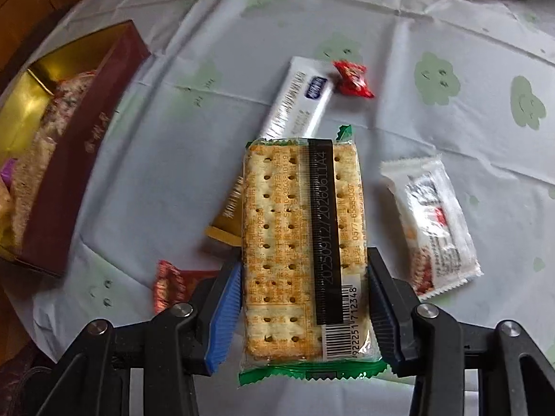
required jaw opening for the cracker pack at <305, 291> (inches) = 1.7
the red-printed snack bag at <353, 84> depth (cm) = 22.1
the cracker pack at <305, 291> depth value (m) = 0.097
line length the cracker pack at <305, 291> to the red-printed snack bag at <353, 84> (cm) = 17.1
